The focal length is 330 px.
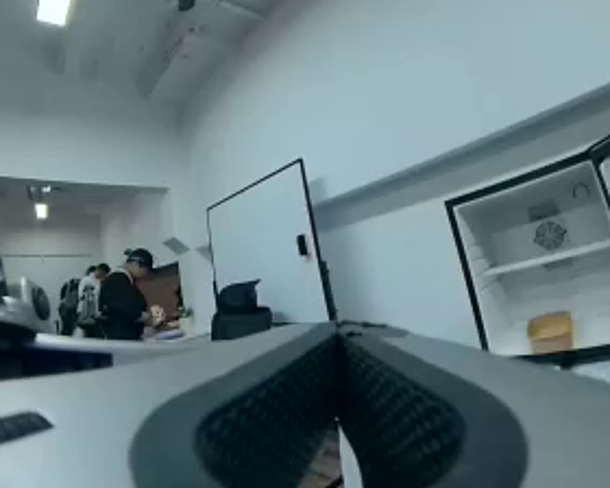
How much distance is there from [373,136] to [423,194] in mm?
391

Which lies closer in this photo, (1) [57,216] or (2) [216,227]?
(2) [216,227]

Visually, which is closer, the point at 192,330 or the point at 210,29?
the point at 210,29

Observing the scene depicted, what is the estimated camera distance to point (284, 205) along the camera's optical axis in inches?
75.01

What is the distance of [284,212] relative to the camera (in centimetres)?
191.0

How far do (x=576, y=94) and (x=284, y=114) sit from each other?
5.566 ft

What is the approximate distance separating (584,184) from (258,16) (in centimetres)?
244.8

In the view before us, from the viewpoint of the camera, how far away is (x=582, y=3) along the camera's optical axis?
0.749 meters

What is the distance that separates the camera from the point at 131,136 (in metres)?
3.056

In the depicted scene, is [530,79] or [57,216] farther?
[57,216]

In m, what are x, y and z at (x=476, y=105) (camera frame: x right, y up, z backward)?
(0.711, 0.548, -1.163)

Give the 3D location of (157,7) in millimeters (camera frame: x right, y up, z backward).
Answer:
(-1245, 1811, -2093)

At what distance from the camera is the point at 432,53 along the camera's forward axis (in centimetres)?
125.4

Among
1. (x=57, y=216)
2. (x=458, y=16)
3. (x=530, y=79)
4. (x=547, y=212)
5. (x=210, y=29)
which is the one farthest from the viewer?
(x=57, y=216)

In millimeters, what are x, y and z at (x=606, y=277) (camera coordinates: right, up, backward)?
(811, -142, -713)

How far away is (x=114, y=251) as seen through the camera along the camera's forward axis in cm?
420.1

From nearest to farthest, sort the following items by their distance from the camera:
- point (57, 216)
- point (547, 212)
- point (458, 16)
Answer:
point (547, 212) → point (458, 16) → point (57, 216)

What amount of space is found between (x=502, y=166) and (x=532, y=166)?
0.131 metres

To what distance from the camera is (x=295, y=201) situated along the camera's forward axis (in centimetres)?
183.0

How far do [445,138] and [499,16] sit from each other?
585 millimetres

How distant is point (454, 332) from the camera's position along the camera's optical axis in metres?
1.506

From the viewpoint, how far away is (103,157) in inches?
113.06

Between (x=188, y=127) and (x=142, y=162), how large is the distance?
1.973 ft
